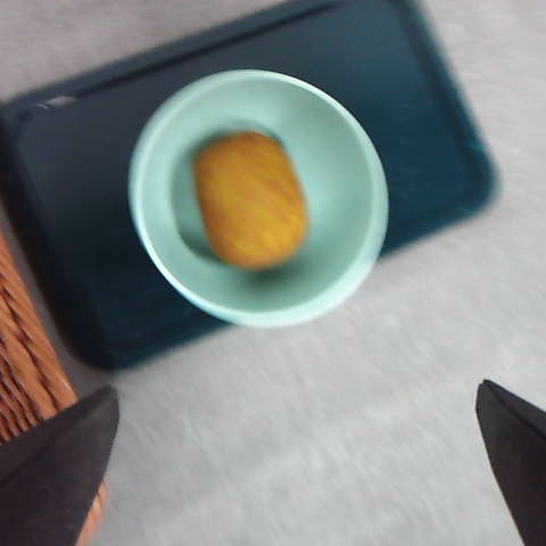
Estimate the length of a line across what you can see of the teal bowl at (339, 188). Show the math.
Real span: about 12.4 cm
Opposite edges: (171, 284), (345, 110)
Apparent span = sqrt((345 - 171)^2 + (284 - 110)^2) = 246 px
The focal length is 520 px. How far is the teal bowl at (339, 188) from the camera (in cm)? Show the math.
Depth = focal length * real span / apparent span = 520 * 12.4 / 246 = 26.2 cm
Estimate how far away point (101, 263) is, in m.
0.291
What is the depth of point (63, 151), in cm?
29.5
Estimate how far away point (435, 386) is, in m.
0.310
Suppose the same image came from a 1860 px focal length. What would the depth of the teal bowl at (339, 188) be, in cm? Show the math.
Depth = focal length * real span / apparent span = 1860 * 12.4 / 246 = 93.8 cm
